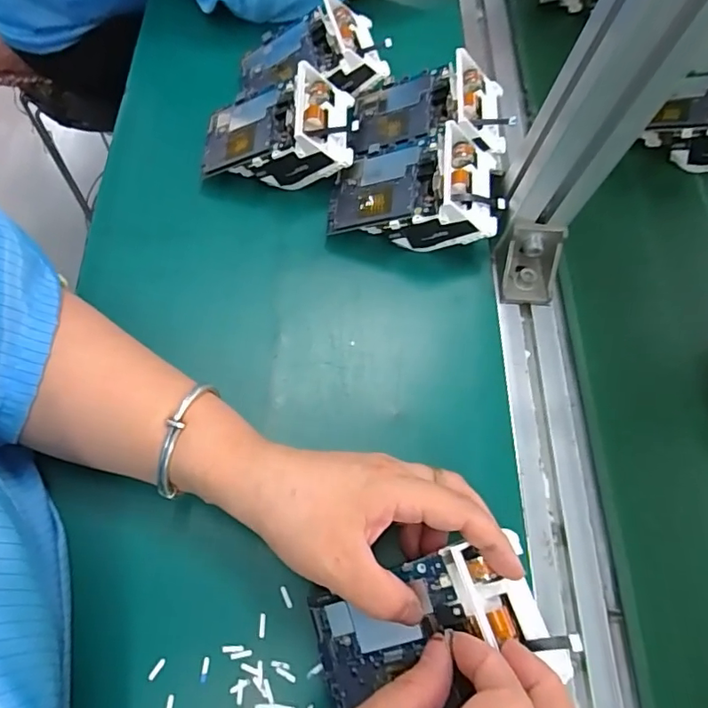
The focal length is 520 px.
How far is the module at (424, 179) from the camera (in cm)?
37.7
